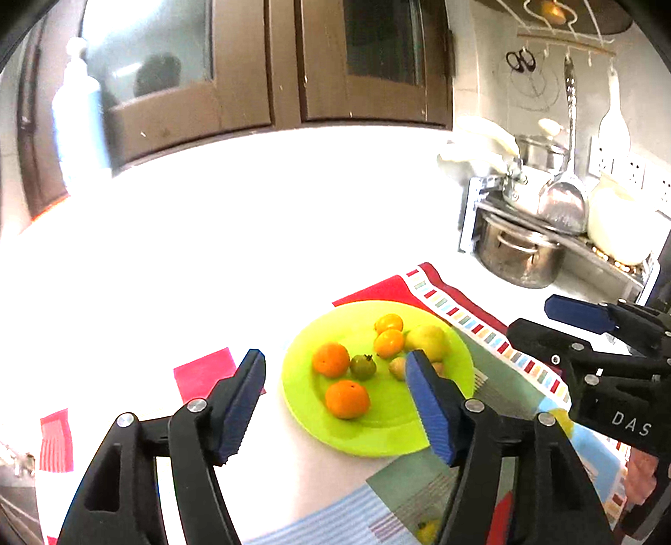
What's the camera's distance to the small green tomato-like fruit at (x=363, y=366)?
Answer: 27.3cm.
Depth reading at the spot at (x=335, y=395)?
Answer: 23.1cm.
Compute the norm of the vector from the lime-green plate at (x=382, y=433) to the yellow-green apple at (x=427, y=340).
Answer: 11.2cm.
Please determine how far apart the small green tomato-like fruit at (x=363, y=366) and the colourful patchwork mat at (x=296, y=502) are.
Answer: 16.0cm.
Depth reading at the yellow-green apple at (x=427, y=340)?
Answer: 27.2cm.
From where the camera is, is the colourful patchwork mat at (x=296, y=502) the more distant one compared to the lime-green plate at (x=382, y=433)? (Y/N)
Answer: N.
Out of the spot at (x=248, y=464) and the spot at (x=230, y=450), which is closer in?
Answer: The spot at (x=230, y=450).
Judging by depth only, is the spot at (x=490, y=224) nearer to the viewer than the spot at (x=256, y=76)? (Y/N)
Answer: N.
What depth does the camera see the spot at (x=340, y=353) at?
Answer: 27.4cm.
